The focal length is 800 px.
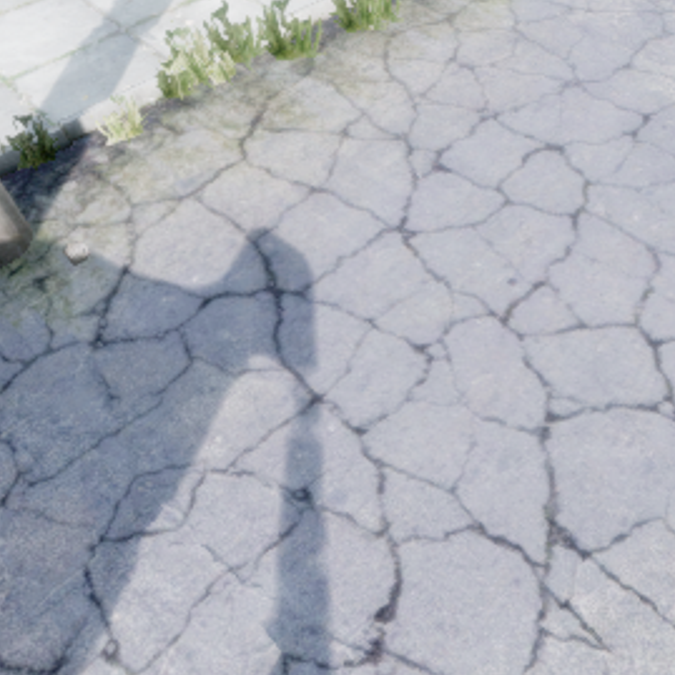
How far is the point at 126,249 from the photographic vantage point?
17.4ft

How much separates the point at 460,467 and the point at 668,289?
1.64 m

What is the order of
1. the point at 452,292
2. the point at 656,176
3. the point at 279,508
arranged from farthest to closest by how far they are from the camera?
the point at 656,176 > the point at 452,292 > the point at 279,508

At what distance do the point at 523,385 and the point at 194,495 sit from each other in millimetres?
1697

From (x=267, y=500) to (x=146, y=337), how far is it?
4.30 feet

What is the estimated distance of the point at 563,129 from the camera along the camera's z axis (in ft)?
17.7

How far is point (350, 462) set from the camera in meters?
4.08

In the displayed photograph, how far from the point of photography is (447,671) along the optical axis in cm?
339

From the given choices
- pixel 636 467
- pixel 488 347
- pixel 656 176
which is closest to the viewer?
pixel 636 467

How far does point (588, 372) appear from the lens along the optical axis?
163 inches

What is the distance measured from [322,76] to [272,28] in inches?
19.9

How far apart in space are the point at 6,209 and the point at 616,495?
387 cm

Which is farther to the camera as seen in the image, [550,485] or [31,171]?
[31,171]

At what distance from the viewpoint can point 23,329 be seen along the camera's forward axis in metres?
5.02

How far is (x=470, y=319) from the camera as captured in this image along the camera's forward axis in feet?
14.7

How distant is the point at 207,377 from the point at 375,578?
1.49 metres

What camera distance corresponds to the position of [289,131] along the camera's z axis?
5.82 meters

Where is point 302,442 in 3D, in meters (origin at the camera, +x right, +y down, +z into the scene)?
(-0.13, 0.51, 4.20)

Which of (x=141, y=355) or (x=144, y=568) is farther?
(x=141, y=355)

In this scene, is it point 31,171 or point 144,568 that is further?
point 31,171

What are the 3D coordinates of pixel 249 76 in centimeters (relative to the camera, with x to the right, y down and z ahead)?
(-62, -202, 632)

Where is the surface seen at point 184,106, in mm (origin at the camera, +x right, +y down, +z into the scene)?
(-1056, -1716, 6184)

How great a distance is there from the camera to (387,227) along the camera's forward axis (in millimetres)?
5065
